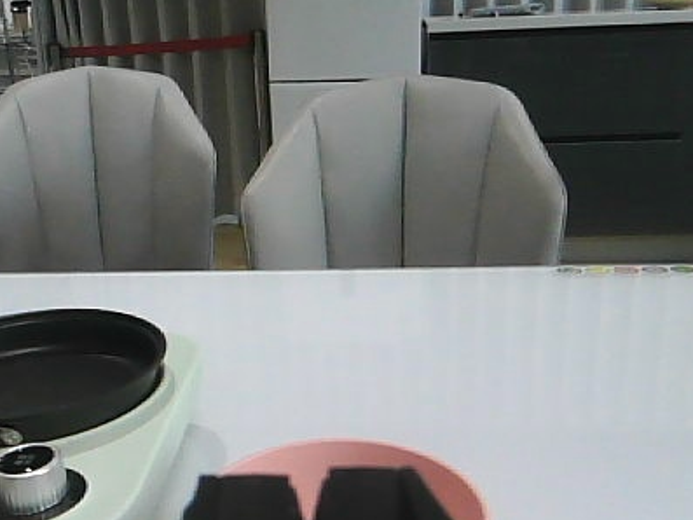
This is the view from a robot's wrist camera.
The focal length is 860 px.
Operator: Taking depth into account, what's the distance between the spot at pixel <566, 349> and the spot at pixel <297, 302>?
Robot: approx. 0.8 ft
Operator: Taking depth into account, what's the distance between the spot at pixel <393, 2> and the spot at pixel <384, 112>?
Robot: approx. 6.3 ft
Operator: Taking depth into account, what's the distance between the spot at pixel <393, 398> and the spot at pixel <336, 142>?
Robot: approx. 2.6 ft
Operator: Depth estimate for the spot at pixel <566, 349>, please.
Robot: approx. 2.3 ft
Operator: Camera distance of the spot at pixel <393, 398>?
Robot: approx. 2.0 ft
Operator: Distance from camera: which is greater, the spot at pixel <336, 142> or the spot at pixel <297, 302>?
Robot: the spot at pixel <336, 142>
